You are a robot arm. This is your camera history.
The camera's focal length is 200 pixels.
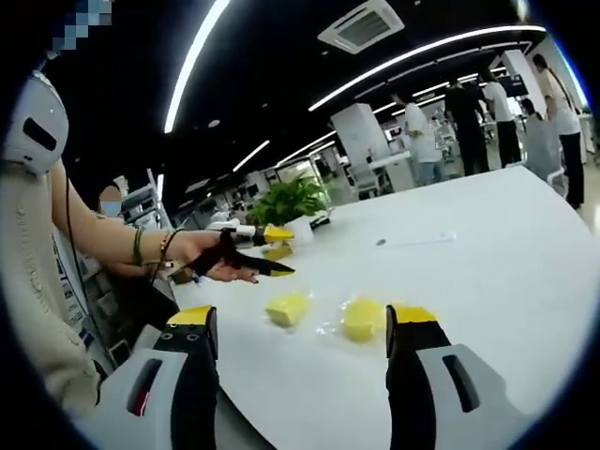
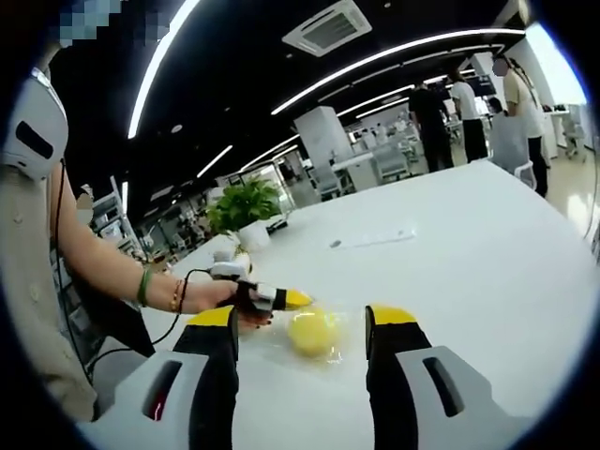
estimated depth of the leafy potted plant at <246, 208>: 2.8 ft
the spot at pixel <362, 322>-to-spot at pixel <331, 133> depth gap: 15.6 ft
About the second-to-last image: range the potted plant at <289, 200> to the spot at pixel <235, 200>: 16.0 ft
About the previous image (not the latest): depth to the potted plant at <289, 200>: 3.0 ft
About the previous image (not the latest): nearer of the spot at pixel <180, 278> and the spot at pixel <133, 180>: The spot at pixel <180, 278>
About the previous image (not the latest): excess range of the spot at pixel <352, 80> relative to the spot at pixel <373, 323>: 9.6 ft
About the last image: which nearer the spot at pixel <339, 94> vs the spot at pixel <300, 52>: The spot at pixel <300, 52>
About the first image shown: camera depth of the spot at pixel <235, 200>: 17.7 ft
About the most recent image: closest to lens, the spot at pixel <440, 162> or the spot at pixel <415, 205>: The spot at pixel <415, 205>
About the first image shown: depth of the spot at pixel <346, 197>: 16.5 ft
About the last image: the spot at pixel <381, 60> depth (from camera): 10.6 ft
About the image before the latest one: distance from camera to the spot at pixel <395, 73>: 11.8 ft
